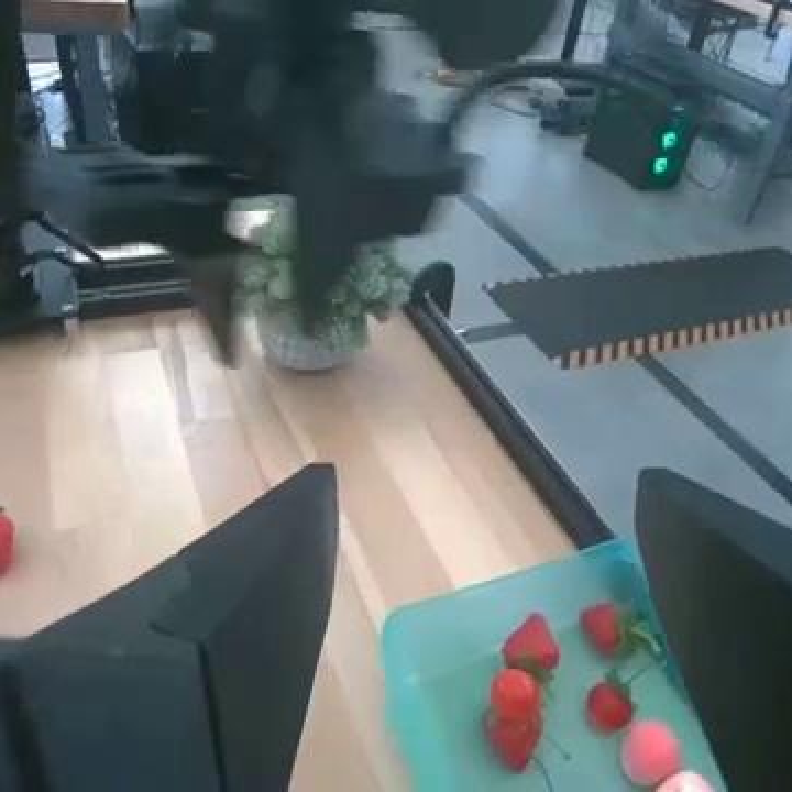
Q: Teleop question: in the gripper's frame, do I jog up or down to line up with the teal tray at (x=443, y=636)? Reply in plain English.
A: In the end effector's frame, the vertical direction toward the teal tray at (x=443, y=636) is down.
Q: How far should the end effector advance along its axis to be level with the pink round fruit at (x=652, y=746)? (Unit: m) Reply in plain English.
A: The gripper's remaining advance to be level with the pink round fruit at (x=652, y=746) is 0.194 m.
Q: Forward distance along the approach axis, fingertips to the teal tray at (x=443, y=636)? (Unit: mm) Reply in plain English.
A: Ignoring sideways offset, the teal tray at (x=443, y=636) is ahead of the fingertips along the gripper's axis by 237 mm.
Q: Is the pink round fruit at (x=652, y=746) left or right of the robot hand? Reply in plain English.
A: To center on the pink round fruit at (x=652, y=746), the arm must translate right.
